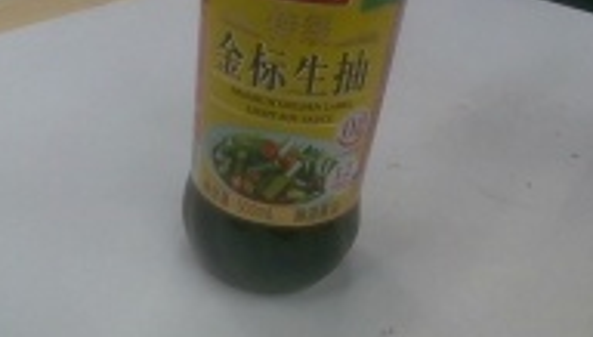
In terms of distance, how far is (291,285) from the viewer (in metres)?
0.239

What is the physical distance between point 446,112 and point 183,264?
7.62 inches

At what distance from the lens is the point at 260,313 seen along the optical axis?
0.234 m

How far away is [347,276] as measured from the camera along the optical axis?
257 millimetres

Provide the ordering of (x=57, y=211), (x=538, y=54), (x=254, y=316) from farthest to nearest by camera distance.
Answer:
(x=538, y=54), (x=57, y=211), (x=254, y=316)

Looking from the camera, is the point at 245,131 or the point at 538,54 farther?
the point at 538,54

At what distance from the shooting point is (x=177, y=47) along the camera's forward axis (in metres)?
0.404

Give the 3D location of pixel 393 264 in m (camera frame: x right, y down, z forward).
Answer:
(0.038, 0.038, 0.268)

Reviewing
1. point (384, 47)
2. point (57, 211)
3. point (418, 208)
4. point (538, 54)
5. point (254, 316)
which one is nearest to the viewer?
point (384, 47)

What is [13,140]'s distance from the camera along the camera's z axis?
301mm

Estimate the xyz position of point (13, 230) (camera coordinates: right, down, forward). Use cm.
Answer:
(-11.0, 2.4, 25.0)

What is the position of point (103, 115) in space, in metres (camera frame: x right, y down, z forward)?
(-0.096, -0.026, 0.329)

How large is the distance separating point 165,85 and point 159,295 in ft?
0.530

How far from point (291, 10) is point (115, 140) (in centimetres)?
15.8

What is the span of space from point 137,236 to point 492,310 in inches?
5.43

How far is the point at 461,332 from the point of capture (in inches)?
9.52

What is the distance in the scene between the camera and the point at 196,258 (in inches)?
9.96

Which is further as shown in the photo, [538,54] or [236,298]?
[538,54]

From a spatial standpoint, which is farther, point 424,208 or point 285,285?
point 424,208

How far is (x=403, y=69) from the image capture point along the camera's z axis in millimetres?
421

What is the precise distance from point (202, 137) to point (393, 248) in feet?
0.328

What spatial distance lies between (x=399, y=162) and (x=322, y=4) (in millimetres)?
163

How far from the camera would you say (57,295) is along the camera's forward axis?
22.5 centimetres
